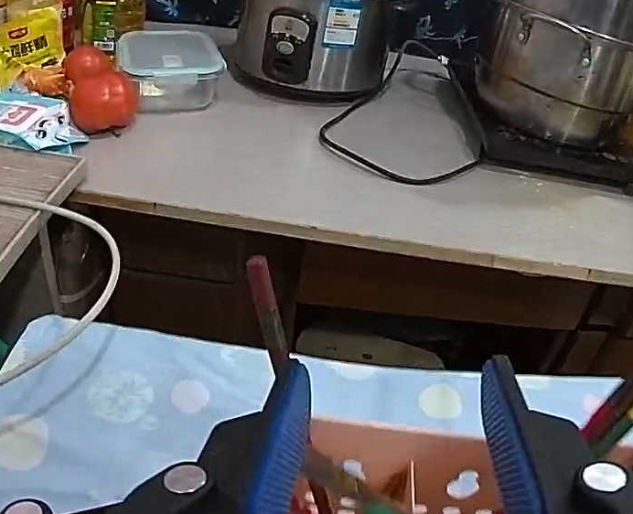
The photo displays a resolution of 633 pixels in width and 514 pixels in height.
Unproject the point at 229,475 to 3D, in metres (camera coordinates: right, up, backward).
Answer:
(-0.015, -0.036, -0.087)

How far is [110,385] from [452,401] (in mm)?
270

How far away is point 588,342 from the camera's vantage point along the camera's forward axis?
81.1cm

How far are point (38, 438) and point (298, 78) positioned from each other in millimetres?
590

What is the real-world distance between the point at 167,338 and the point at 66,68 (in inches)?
17.36

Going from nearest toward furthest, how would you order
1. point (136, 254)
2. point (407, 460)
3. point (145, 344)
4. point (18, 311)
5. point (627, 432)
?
point (627, 432), point (407, 460), point (145, 344), point (18, 311), point (136, 254)

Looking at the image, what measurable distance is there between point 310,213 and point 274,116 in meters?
0.240

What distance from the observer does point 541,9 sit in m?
0.626

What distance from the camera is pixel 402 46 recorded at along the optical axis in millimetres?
1048

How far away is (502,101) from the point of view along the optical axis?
73.2 centimetres

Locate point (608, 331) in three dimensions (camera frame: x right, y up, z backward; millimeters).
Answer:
(452, -123, -792)

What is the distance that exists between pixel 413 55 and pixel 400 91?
0.217 m

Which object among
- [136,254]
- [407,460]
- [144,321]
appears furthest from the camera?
[144,321]

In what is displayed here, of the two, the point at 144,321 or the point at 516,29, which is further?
the point at 144,321

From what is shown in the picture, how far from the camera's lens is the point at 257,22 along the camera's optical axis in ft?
2.462

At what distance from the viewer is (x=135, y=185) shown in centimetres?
57.9

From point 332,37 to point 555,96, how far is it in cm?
31.5

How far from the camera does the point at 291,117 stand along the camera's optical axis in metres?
0.763

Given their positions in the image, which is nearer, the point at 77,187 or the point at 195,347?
the point at 195,347

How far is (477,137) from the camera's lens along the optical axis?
0.783 metres

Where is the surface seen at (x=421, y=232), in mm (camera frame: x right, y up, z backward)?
(109, 25, -578)

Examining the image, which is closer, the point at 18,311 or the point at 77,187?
the point at 77,187

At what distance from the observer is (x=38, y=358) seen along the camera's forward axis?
396 mm
